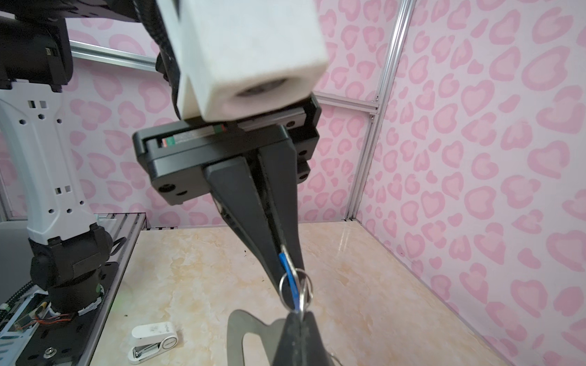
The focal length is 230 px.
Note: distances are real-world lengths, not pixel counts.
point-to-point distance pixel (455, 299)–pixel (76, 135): 102.3 cm
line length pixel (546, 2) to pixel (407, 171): 42.3 cm
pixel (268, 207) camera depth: 12.8 cm
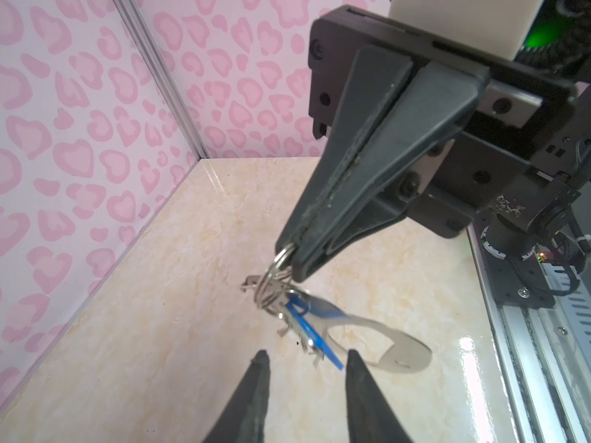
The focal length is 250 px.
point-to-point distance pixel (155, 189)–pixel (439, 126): 75.1 cm
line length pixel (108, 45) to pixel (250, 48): 30.7 cm
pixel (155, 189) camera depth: 69.3 cm
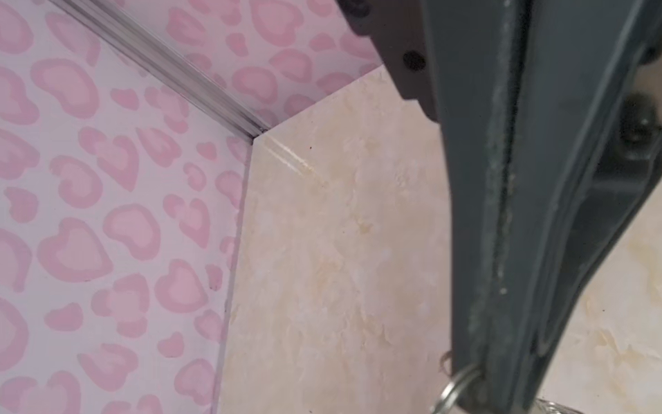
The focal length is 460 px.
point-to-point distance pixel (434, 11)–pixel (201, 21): 71.8 cm
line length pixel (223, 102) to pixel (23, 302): 40.7 cm
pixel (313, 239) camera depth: 63.7 cm
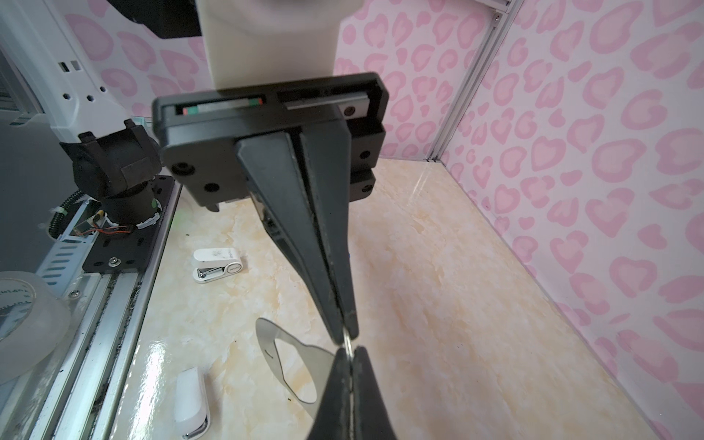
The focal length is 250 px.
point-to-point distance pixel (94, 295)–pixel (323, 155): 40.5 cm
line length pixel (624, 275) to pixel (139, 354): 74.5 cm
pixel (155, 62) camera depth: 53.5 cm
